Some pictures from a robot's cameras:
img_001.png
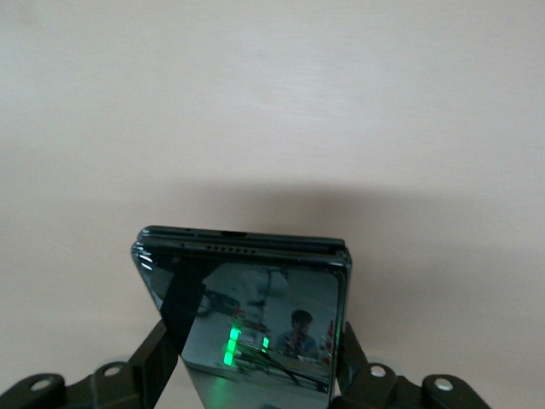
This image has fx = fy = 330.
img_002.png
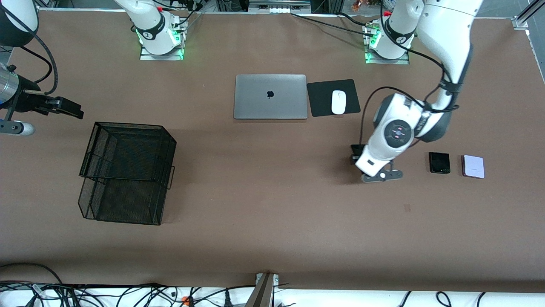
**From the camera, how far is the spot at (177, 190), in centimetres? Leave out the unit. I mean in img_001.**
21.0

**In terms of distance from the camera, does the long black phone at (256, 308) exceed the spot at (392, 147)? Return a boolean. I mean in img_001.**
false

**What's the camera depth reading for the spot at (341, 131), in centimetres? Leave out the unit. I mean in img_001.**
19.2

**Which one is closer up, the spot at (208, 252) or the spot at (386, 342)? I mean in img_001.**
spot at (208, 252)

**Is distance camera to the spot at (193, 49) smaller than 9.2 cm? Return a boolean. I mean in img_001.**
false

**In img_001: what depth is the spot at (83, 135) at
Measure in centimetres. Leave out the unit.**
21.0

